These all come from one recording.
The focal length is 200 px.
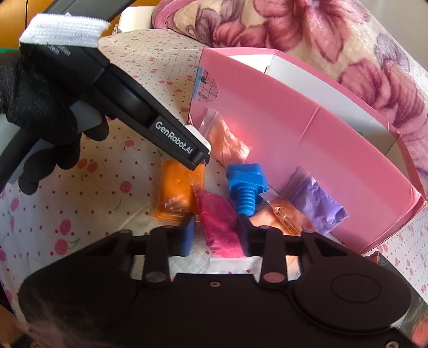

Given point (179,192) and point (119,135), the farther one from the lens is point (119,135).
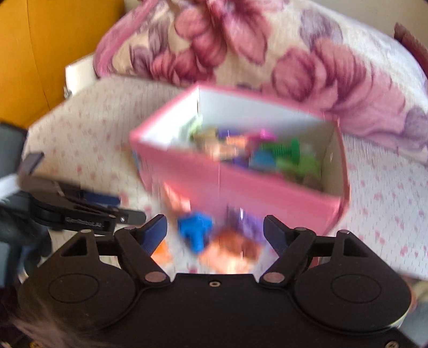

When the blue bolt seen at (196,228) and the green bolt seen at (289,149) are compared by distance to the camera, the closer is the blue bolt.
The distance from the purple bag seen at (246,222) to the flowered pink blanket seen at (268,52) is 0.40 m.
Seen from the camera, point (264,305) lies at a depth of 0.05 m.
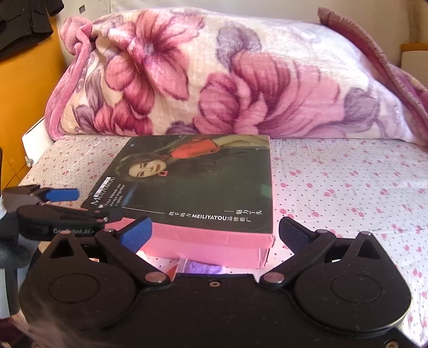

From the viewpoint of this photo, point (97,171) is 0.51 m away.
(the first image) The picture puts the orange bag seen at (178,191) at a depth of 0.16 m.
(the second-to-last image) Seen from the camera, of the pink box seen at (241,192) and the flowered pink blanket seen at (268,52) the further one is the flowered pink blanket.
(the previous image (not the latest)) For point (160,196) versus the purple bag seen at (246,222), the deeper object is point (160,196).
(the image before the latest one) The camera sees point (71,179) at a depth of 0.33 m.
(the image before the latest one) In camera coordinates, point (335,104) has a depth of 0.39 m.
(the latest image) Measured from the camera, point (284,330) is 0.04 m away.
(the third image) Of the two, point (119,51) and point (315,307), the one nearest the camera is point (315,307).
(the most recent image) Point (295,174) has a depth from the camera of 0.41 m.
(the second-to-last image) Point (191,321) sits 0.04 m from the camera.
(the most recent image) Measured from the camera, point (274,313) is 0.04 m away.
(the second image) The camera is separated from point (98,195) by 0.23 m.
